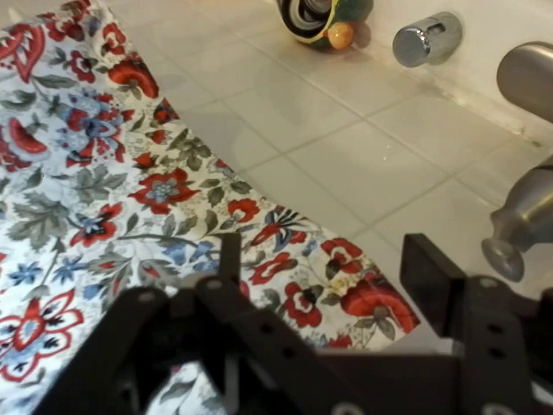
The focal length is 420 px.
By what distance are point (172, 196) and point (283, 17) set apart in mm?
378

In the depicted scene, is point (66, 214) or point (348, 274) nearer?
point (348, 274)

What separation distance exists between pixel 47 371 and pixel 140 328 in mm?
25

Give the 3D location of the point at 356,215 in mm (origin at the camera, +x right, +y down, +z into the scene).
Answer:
(66, 7, 358)

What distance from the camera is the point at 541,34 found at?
0.40 m

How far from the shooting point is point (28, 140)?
0.28 meters

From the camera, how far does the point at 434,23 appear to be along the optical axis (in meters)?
0.44

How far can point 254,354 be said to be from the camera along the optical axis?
0.09m

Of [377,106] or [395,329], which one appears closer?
[395,329]

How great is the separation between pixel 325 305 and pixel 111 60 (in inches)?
9.64

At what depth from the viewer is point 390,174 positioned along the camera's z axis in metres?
0.40

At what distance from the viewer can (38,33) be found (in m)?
0.29

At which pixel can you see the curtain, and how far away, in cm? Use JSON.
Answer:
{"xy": [49, 202], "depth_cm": 28.6}

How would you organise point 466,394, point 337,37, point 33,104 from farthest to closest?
point 337,37 → point 33,104 → point 466,394

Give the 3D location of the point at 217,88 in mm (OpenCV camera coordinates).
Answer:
(-68, -137, 484)

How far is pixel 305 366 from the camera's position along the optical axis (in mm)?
82

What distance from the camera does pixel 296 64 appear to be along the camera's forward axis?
0.53 meters

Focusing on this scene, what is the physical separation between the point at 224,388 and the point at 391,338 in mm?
132
